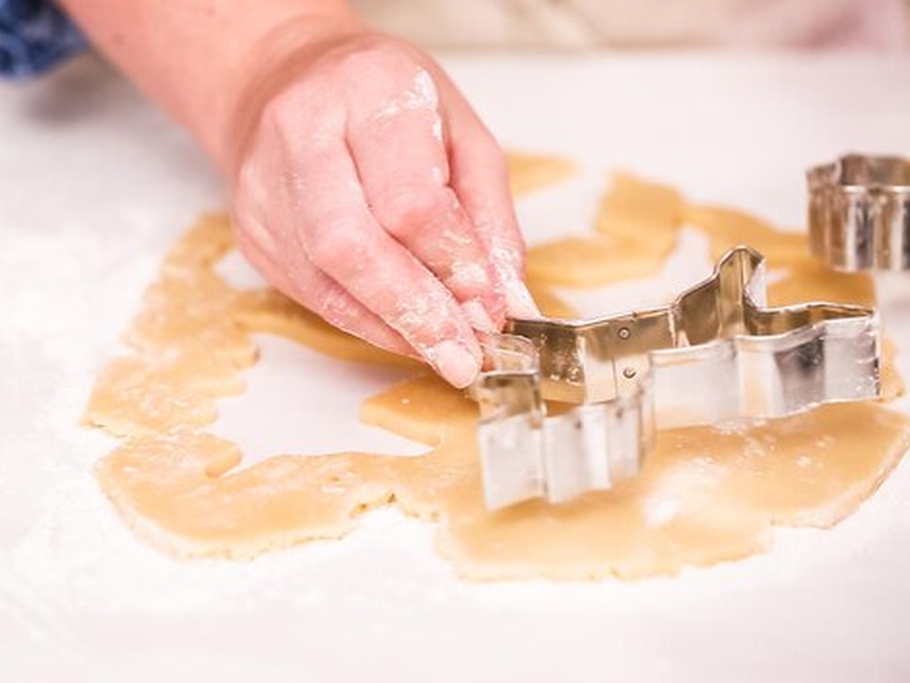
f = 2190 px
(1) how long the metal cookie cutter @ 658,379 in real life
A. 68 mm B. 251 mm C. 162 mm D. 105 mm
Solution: D
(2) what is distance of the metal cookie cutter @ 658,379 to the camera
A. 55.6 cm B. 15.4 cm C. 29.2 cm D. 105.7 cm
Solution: A
